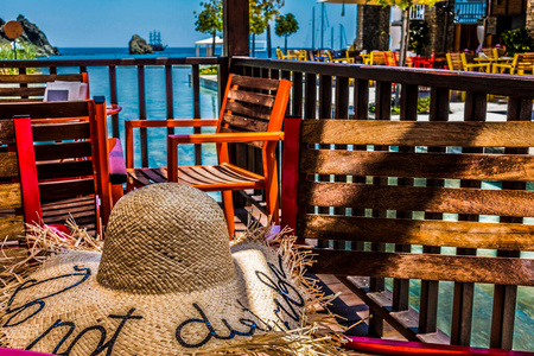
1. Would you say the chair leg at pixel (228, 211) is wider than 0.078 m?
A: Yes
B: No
B
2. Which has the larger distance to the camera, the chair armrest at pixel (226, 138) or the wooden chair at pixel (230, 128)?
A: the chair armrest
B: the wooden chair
B
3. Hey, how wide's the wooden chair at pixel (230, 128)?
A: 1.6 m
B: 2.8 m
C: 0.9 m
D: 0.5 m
D
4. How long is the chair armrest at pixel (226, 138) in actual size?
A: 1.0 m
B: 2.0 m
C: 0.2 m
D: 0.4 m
D
